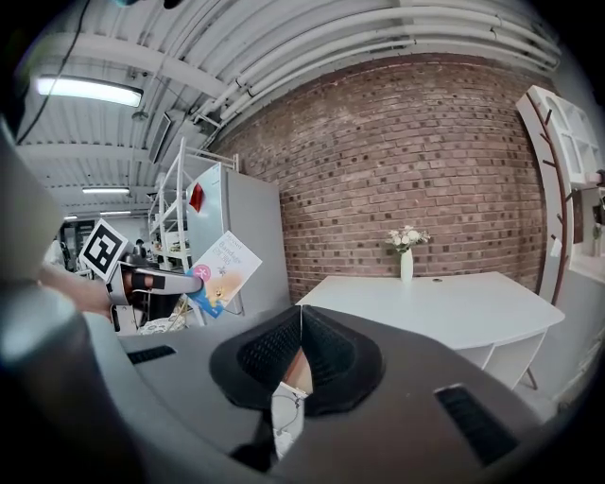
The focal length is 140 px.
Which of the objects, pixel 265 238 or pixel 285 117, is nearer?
pixel 265 238

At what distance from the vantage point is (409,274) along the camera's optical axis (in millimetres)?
698

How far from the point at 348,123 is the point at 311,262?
1.092 m

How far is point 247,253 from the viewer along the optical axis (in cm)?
25.6

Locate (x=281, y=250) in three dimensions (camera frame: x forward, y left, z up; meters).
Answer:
(1.125, 0.153, -0.075)

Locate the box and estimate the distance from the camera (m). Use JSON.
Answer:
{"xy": [225, 270], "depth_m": 0.231}

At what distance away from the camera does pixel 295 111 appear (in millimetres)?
1031

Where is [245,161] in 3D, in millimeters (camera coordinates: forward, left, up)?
(1406, 612, 895)

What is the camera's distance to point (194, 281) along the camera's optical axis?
19.2cm

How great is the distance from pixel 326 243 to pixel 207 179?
88.6cm

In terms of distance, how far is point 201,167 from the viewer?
119.8cm

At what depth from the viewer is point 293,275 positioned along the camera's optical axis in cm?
122.3

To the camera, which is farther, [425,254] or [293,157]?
[293,157]

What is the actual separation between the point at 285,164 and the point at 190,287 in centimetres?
121.1

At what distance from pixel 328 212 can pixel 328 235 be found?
17.1 cm

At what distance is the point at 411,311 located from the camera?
0.457 m

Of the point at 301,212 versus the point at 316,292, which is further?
the point at 301,212

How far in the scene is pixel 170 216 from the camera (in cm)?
119.3
